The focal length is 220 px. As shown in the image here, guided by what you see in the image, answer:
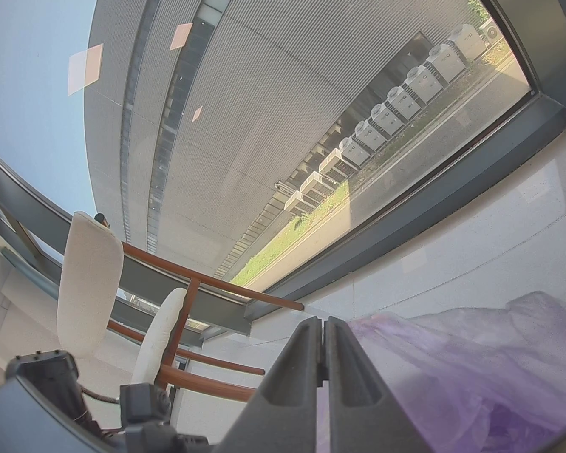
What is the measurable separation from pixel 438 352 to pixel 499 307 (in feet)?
0.431

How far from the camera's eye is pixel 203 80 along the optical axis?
1.294 ft

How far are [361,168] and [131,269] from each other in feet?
3.702

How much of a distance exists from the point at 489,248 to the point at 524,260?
69 mm

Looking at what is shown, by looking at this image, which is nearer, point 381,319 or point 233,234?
point 381,319

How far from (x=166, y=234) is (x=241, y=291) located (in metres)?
0.465

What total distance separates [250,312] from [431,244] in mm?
946

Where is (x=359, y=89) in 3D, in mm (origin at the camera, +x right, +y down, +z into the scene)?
(134, -253, 344)

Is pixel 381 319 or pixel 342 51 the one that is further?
pixel 381 319

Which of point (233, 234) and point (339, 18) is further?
point (233, 234)

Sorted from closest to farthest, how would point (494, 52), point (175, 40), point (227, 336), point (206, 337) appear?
point (494, 52) → point (175, 40) → point (227, 336) → point (206, 337)

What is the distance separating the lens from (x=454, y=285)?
32.6 cm

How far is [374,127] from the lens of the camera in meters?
0.392

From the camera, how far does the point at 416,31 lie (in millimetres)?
236

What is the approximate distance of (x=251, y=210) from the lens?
66.9 cm

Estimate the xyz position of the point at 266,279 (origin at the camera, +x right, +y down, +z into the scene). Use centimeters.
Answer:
(-7.6, 23.8, 99.0)

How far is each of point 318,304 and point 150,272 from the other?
85.0 centimetres

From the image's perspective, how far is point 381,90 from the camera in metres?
0.333

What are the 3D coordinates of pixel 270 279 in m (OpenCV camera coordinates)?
(-0.057, 0.234, 0.980)

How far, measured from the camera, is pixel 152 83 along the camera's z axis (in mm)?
422

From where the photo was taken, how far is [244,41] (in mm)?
323

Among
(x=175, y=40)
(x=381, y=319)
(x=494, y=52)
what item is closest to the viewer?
(x=494, y=52)

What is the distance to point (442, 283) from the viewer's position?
0.350 m
